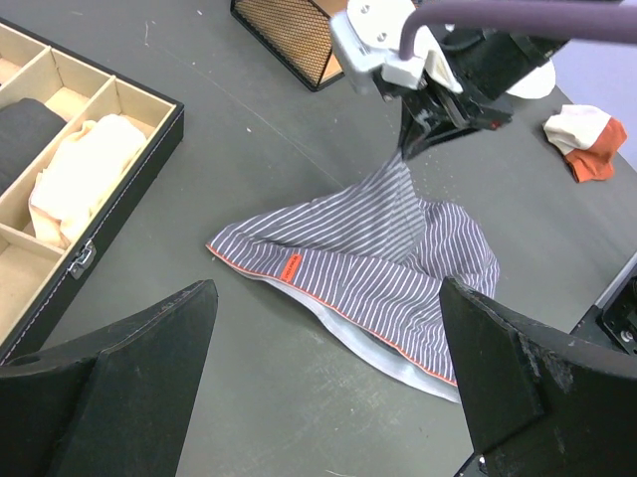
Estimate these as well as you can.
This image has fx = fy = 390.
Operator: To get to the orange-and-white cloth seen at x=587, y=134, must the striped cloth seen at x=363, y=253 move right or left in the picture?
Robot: right
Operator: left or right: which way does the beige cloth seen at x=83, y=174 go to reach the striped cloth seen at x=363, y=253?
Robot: right
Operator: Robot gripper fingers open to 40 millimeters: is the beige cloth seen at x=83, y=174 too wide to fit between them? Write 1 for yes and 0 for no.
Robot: 1
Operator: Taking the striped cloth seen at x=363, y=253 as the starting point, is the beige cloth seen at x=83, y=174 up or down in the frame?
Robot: up
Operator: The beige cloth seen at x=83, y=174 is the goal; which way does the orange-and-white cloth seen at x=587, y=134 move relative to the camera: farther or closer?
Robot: closer
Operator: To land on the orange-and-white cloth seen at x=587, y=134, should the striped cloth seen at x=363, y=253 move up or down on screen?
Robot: up
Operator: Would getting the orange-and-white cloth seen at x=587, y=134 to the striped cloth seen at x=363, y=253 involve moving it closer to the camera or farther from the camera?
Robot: closer
